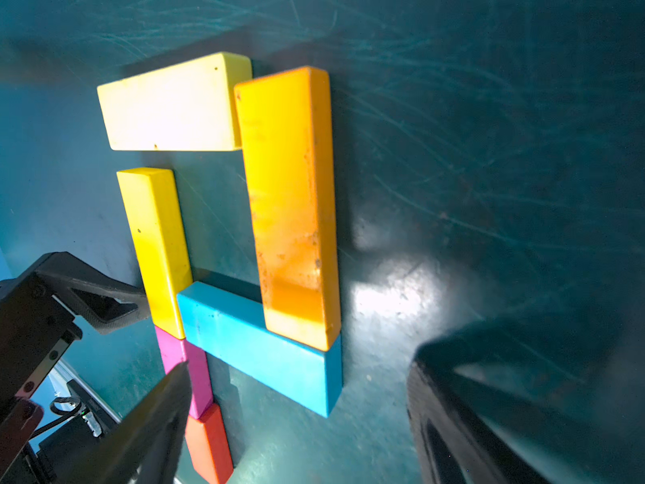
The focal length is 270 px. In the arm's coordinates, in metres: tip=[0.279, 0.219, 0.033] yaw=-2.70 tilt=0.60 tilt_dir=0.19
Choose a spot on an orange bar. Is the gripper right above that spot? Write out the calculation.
Orange bar: pixel (283, 103)
Spot straight below the gripper: (311, 364)
Offset right in the picture: about -0.011 m
Offset up in the picture: about 0.087 m
Picture right, in the arm's axes = (cos(yaw), sin(yaw)) = (cos(-2.70), sin(-2.70)) = (-0.904, -0.427)
Picture up, in the arm's axes = (-sin(yaw), cos(yaw)) = (0.427, -0.904)
Move = offset right * picture right + offset up * picture up = -0.011 * (-0.904, -0.427) + 0.087 * (0.427, -0.904) = (0.047, -0.074) m
New position = tip + move = (0.279, 0.219) + (0.047, -0.074) = (0.326, 0.145) m
Length of the move = sqrt(0.047^2 + (-0.074)^2) = 0.088 m
Lined up (within 0.02 m)? 0.088 >= 0.02, so no
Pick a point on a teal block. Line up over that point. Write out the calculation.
Teal block: pixel (224, 323)
Spot straight below the gripper: (311, 364)
Offset right in the picture: about -0.047 m
Offset up in the picture: about -0.001 m
Picture right, in the arm's axes = (cos(yaw), sin(yaw)) = (cos(-2.70), sin(-2.70)) = (-0.904, -0.427)
Picture up, in the arm's axes = (-sin(yaw), cos(yaw)) = (0.427, -0.904)
Move = offset right * picture right + offset up * picture up = -0.047 * (-0.904, -0.427) + (-0.001) * (0.427, -0.904) = (0.042, 0.021) m
New position = tip + move = (0.279, 0.219) + (0.042, 0.021) = (0.321, 0.240) m
Length of the move = sqrt(0.042^2 + 0.021^2) = 0.047 m
Lined up to begin with (within 0.02 m)? 0.047 >= 0.02, so no
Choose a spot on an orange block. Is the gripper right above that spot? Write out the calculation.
Orange block: pixel (205, 430)
Spot straight below the gripper: (311, 364)
Offset right in the picture: about -0.079 m
Offset up in the picture: about -0.095 m
Picture right, in the arm's axes = (cos(yaw), sin(yaw)) = (cos(-2.70), sin(-2.70)) = (-0.904, -0.427)
Picture up, in the arm's axes = (-sin(yaw), cos(yaw)) = (0.427, -0.904)
Move = offset right * picture right + offset up * picture up = -0.079 * (-0.904, -0.427) + (-0.095) * (0.427, -0.904) = (0.031, 0.120) m
New position = tip + move = (0.279, 0.219) + (0.031, 0.120) = (0.310, 0.339) m
Length of the move = sqrt(0.031^2 + 0.120^2) = 0.124 m
Lined up (within 0.02 m)? 0.124 >= 0.02, so no
